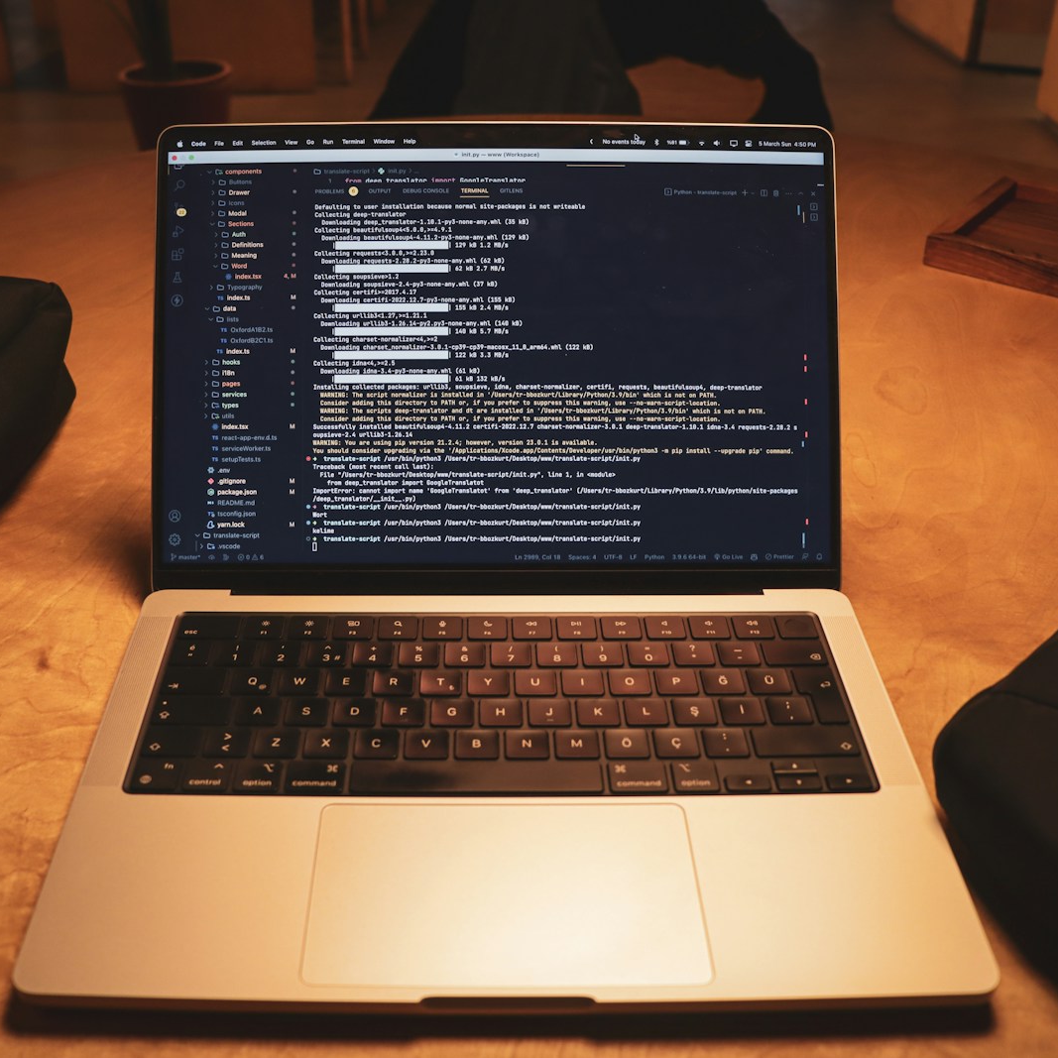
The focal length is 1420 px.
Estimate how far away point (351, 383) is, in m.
0.610
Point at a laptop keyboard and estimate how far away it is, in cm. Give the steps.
Location: (499, 709)
Endpoints: (150, 709), (848, 709)
Size in pixels = 848 - 150 = 698 px
Real size: about 26.6 cm
Distance from the camera = focal length * real size / size in pixels = 1420 * 26.6 / 698 = 54.1 cm
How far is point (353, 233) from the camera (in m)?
0.612
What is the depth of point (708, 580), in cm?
60.6
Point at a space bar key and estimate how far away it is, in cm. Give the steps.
Location: (477, 776)
Endpoints: (350, 776), (601, 776)
Size in pixels = 601 - 350 = 251 px
Real size: about 9.1 cm
Distance from the camera = focal length * real size / size in pixels = 1420 * 9.1 / 251 = 51.5 cm
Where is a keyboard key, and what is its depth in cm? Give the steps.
Location: (805, 743)
Endpoints: (752, 741), (859, 745)
Size in pixels = sqrt((859 - 752)^2 + (745 - 741)^2) = 107 px
Real size: about 4.0 cm
Distance from the camera = focal length * real size / size in pixels = 1420 * 4.0 / 107 = 53.1 cm
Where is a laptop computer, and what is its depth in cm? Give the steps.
Location: (498, 598)
Endpoints: (474, 122), (514, 1002)
Size in pixels = sqrt((514 - 474)^2 + (1002 - 122)^2) = 881 px
Real size: about 36.4 cm
Distance from the camera = focal length * real size / size in pixels = 1420 * 36.4 / 881 = 58.7 cm
